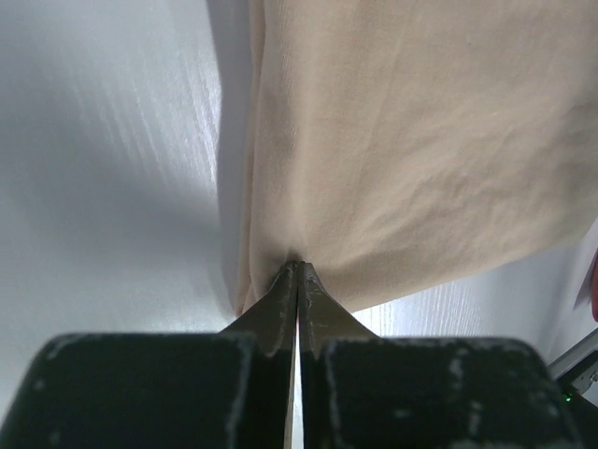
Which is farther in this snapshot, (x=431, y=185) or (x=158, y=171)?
(x=431, y=185)

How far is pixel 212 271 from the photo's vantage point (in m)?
0.133

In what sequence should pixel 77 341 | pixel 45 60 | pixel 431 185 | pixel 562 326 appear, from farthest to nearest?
pixel 562 326, pixel 431 185, pixel 45 60, pixel 77 341

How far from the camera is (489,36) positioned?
162mm

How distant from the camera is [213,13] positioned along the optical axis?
101 mm

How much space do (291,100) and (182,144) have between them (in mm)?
39

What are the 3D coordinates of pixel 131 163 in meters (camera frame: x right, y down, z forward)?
(-0.050, -0.017, 0.105)

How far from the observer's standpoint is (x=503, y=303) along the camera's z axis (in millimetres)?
271

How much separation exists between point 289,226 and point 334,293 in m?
0.049

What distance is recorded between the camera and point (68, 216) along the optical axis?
0.101 meters

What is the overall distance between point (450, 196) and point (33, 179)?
176 millimetres

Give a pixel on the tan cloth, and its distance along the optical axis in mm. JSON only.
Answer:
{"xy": [392, 140], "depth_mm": 155}

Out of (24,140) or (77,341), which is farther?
(24,140)

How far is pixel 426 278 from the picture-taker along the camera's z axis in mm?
200

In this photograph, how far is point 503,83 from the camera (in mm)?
179

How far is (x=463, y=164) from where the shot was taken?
187mm

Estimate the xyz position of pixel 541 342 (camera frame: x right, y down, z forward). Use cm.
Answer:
(23.7, 12.1, 35.4)

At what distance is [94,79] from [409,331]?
0.671 ft
